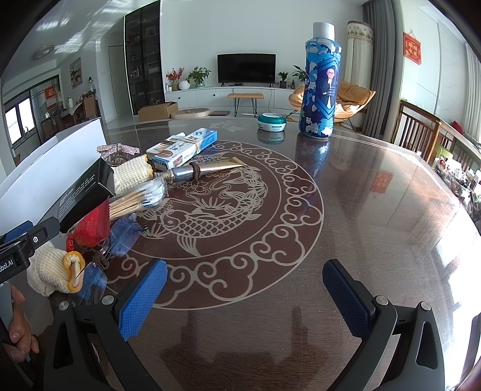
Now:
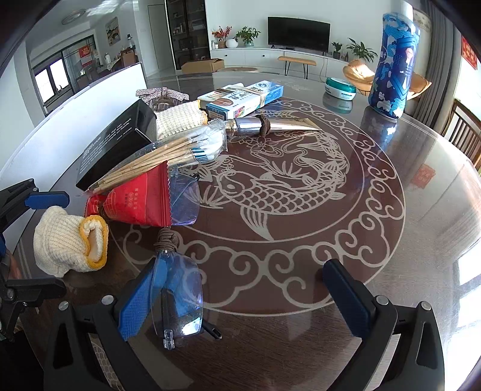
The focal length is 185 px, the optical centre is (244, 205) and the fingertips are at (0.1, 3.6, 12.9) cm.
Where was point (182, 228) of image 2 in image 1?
[138, 255]
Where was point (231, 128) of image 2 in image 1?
[169, 177]
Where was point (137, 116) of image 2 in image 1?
[99, 173]
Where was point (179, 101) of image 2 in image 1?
[131, 155]
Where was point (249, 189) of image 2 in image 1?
[183, 222]
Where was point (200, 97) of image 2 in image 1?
[148, 150]
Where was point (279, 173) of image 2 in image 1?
[206, 207]
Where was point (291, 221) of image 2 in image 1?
[214, 240]
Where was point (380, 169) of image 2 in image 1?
[298, 187]
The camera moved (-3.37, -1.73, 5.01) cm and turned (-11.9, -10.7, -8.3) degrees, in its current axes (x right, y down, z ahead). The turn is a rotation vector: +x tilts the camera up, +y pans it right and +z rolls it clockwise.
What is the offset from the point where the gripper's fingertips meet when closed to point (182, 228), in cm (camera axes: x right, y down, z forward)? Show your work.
Same point in image 1: (138, 255)
Lens distortion: too large to triangulate
Estimated depth ≈ 13.7 cm
Right of the camera ≈ -4.8 cm
Down from the camera ≈ 1.8 cm
From the fingertips = (right, down, depth) − fingertips = (-4.8, 1.8, 13.7) − (0.1, 3.6, 12.9) = (-4.9, -1.8, 0.8) cm
Would the fingertips close on that exact spot? maybe
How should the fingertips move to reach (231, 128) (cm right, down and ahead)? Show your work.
Same point in image 1: (169, 177)
Lens distortion: too large to triangulate
Estimated depth ≈ 18.5 cm
Right of the camera ≈ -1.4 cm
Down from the camera ≈ -8.2 cm
From the fingertips = (right, down, depth) − fingertips = (-1.4, -8.2, 18.5) − (0.1, 3.6, 12.9) = (-1.5, -11.8, 5.6) cm
Would the fingertips close on that exact spot? no
